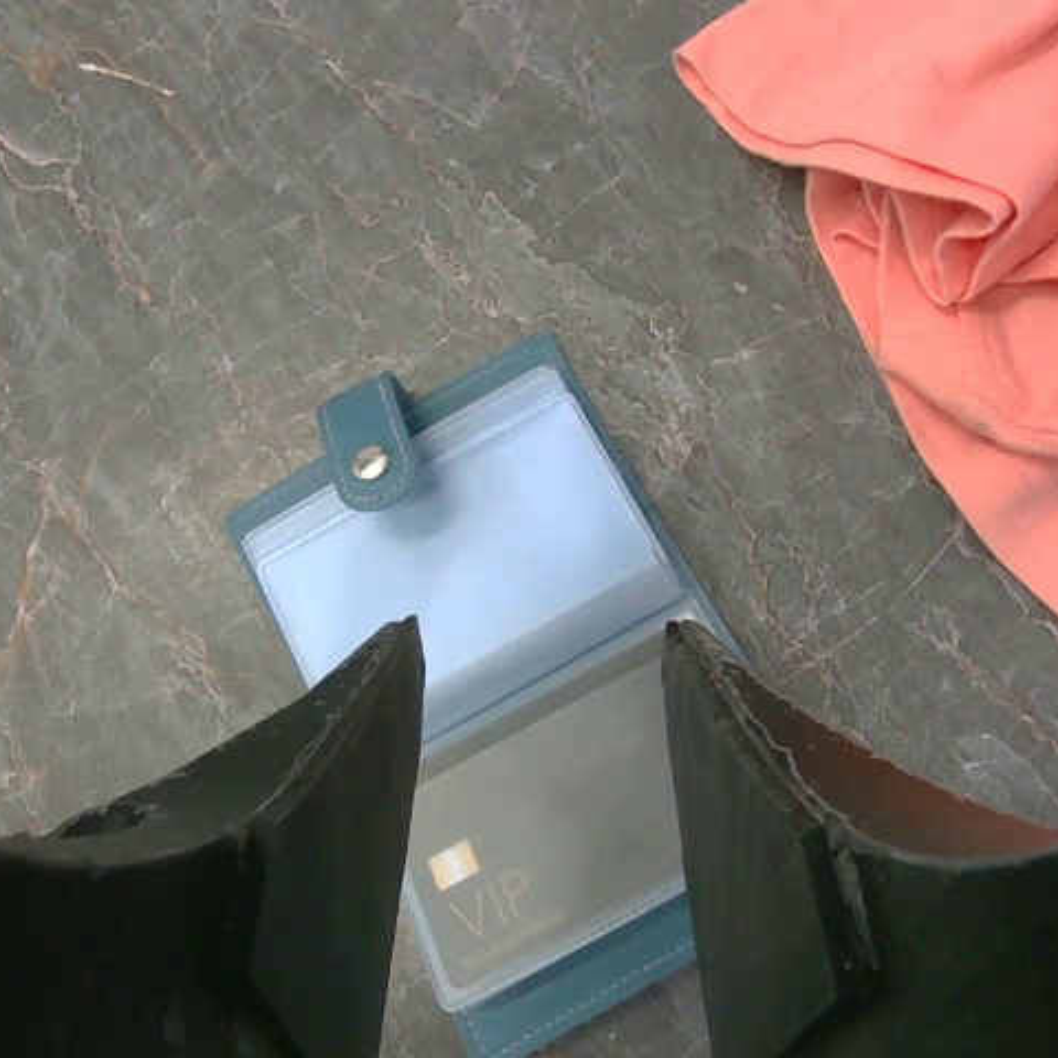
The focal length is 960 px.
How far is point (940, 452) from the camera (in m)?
0.244
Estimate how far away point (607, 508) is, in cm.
24.3
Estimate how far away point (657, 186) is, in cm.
26.9
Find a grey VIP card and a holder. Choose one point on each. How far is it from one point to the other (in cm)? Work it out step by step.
Grey VIP card: at (558, 827), depth ≈ 22.8 cm
Holder: at (470, 552), depth ≈ 24.6 cm
Offset across the image ≈ 6.9 cm
Depth offset = 24.6 − 22.8 = 1.8 cm
Distance = √(offset across the image² + depth offset²) = √(6.9² + 1.8²) = 7.1 cm
